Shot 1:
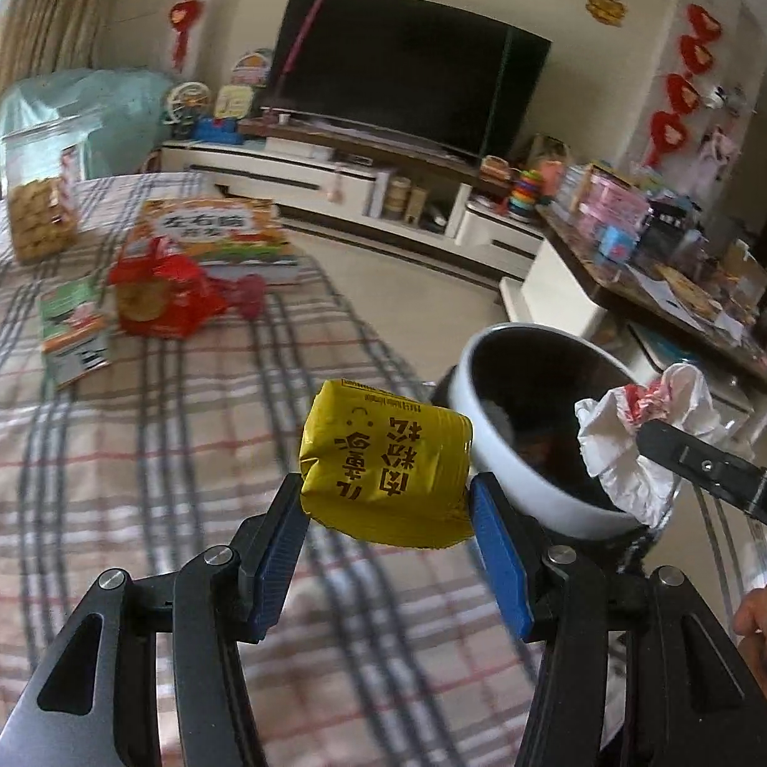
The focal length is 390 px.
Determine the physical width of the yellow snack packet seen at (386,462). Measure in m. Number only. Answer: 0.051
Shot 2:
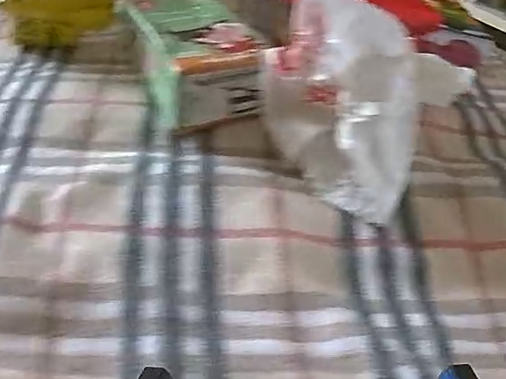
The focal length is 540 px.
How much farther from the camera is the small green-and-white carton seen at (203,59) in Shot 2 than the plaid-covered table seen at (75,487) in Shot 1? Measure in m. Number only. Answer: 0.070
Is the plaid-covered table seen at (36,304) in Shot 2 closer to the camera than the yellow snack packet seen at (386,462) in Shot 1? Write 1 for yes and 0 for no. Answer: 0
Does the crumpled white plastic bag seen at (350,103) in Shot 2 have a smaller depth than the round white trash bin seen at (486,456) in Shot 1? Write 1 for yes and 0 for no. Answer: 1
